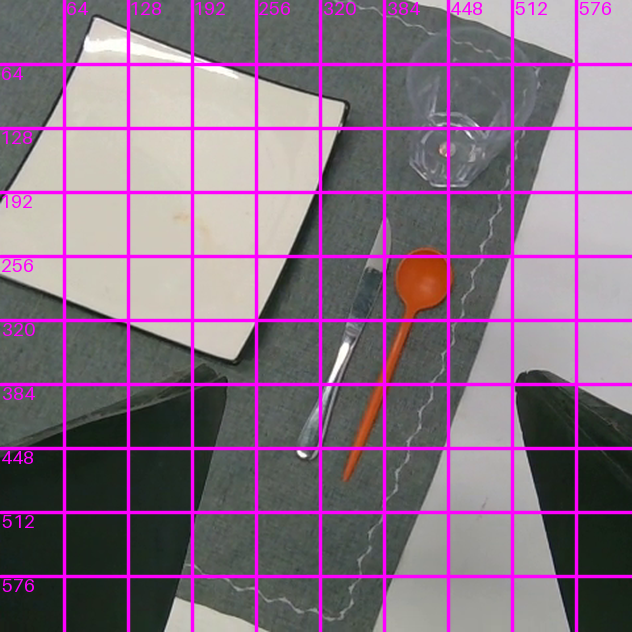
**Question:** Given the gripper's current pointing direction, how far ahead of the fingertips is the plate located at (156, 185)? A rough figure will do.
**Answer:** Roughly 9 inches.

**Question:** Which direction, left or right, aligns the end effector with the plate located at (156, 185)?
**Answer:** Pretty sure it's left.

